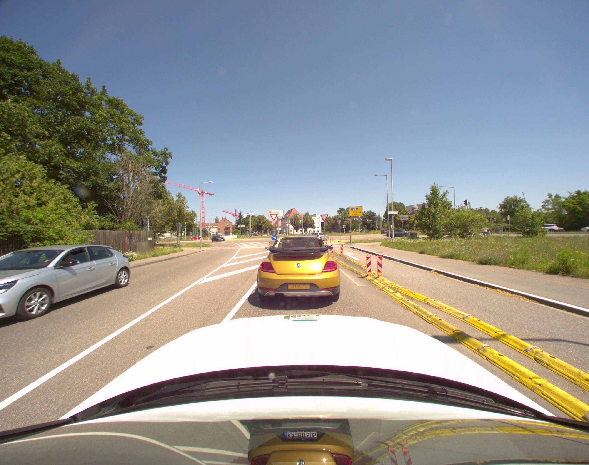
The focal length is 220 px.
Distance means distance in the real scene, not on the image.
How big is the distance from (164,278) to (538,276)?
39.0 ft

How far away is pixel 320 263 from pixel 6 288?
6570 mm

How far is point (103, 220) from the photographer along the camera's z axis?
619 inches

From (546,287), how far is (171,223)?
132ft

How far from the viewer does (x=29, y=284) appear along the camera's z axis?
460cm

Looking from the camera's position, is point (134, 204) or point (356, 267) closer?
point (356, 267)

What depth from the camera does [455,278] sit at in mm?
6985

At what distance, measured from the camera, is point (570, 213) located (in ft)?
141

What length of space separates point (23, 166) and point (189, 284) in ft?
39.3

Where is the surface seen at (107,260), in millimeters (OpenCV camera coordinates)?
(-5654, 862, 6506)

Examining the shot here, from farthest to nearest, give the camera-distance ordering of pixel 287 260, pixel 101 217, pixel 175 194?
pixel 175 194
pixel 101 217
pixel 287 260

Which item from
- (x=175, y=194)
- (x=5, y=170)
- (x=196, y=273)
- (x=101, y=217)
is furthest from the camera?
(x=175, y=194)

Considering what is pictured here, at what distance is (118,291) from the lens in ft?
21.2

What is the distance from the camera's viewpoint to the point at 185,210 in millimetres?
37378

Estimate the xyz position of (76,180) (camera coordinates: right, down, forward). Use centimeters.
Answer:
(-1557, -350, 1542)

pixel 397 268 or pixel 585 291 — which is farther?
pixel 397 268

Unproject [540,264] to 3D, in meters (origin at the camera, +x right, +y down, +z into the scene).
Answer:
(7.83, 1.05, 7.15)

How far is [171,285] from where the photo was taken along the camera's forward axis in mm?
7019

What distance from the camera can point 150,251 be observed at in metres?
17.7

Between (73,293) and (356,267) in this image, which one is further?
(356,267)

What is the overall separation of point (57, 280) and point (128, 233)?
41.1ft

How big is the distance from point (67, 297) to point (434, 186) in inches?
1080

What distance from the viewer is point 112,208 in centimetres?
1760
